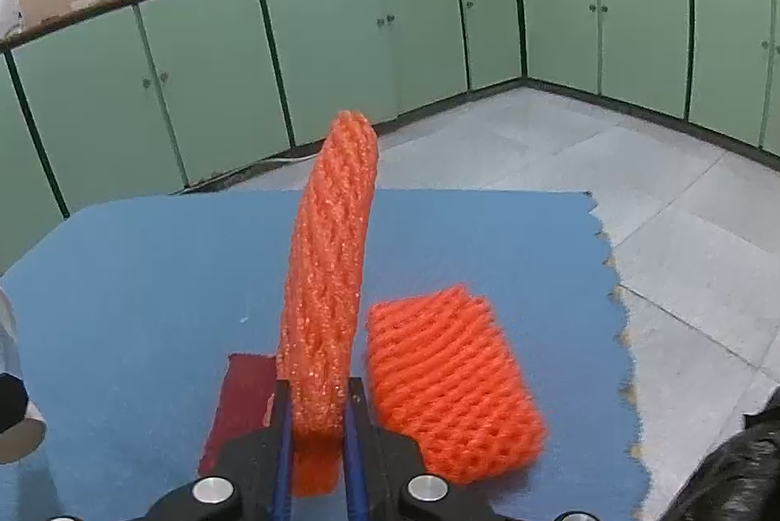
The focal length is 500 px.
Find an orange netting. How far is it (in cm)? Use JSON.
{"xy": [327, 245], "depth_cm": 14.4}
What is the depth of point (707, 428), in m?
0.64
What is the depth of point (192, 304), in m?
0.35
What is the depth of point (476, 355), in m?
0.22
